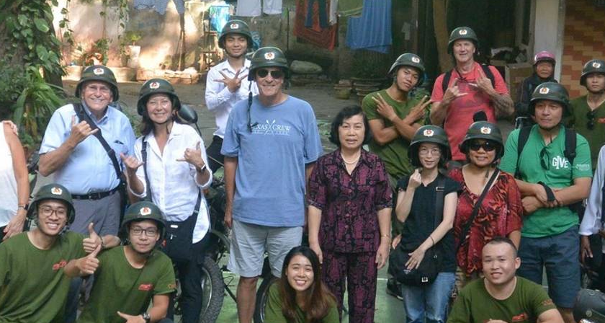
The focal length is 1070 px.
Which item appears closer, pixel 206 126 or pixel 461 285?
pixel 461 285

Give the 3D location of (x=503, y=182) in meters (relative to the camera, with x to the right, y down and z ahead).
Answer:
(1.16, 0.12, 6.18)

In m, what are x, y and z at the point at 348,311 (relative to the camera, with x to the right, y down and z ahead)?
(0.30, 0.99, 7.03)

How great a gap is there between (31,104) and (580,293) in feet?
23.2

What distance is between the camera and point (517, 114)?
13000 millimetres

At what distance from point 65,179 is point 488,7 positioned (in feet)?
44.5

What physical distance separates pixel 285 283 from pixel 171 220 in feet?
3.50

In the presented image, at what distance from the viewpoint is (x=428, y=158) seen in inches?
241

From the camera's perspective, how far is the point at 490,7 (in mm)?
18703

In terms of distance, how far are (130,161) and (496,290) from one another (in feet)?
7.29

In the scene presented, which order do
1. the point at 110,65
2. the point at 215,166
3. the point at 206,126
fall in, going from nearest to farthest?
1. the point at 215,166
2. the point at 206,126
3. the point at 110,65

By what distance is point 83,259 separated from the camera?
5698 millimetres

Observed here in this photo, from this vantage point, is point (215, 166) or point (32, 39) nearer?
point (215, 166)

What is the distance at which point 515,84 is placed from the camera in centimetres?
1505

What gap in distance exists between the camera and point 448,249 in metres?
6.20

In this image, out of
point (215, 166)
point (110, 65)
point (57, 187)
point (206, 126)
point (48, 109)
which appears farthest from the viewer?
point (110, 65)

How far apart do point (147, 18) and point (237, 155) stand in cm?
1500

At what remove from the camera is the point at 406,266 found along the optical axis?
6.14m

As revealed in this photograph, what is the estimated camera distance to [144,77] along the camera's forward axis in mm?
20801

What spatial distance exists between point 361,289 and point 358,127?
3.09 feet

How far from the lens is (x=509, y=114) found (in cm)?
726

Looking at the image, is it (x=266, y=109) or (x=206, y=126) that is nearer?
(x=266, y=109)

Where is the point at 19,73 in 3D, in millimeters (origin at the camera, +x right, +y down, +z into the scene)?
(-3034, -947, 11395)
